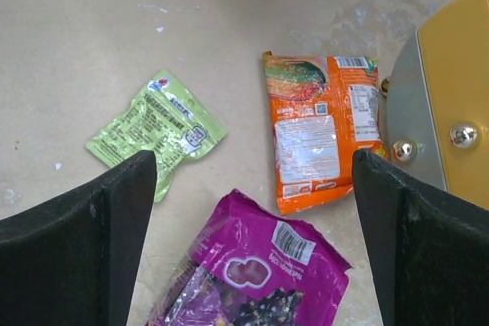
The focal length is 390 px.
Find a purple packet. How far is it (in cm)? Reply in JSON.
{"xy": [260, 282], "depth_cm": 31.2}
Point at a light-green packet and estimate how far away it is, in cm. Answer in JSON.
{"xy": [166, 120], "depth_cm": 37.6}
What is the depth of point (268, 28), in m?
0.437
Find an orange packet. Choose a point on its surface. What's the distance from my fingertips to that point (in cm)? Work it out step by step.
Where the fingertips would meet: pixel (253, 157), depth: about 15.0 cm
Orange packet: pixel (324, 97), depth: about 39.7 cm
Ahead = object depth - fingertip depth = 39.7 - 15.0 = 24.7 cm
Right of the fingertips: about 6.9 cm
Down from the fingertips: about -3.4 cm
Straight-line distance = sqrt(ahead^2 + right^2 + down^2) = sqrt(24.7^2 + 6.9^2 + (-3.4)^2) = 25.9 cm
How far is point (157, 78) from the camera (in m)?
0.385
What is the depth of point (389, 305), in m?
0.110
